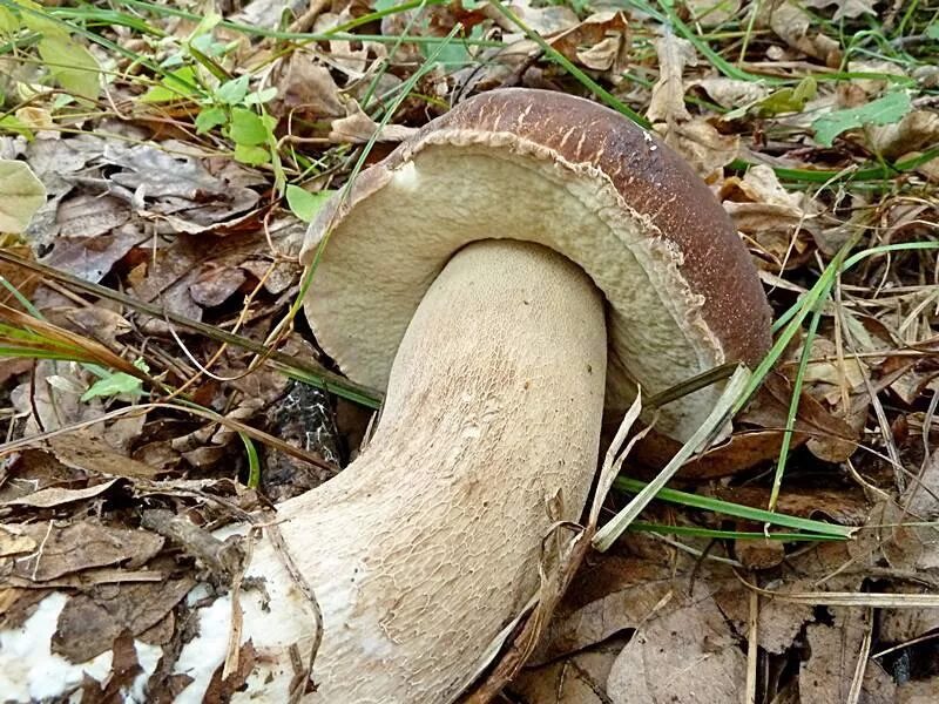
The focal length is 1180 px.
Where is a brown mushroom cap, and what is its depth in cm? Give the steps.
Pixel: (562, 212)
Endpoints: (323, 209), (756, 276)
Apparent size = √((756 − 323)² + (276 − 209)²) = 438 px
Actual size ≈ 10.5 cm
Depth = focal length × actual size ÷ apparent size = 1180 × 10.5 ÷ 438 = 28.3 cm
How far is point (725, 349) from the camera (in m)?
0.28
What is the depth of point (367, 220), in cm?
30.5
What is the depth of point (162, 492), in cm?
26.5
